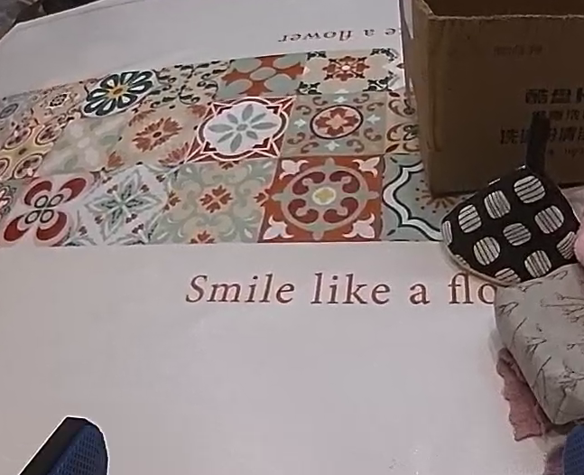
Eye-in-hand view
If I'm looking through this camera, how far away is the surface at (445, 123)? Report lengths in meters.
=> 0.368 m
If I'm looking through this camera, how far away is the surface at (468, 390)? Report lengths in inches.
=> 12.3 in
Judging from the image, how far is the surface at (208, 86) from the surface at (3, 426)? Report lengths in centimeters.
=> 41.6 cm
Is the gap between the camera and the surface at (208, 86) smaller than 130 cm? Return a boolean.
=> true
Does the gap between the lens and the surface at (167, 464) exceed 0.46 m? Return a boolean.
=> false
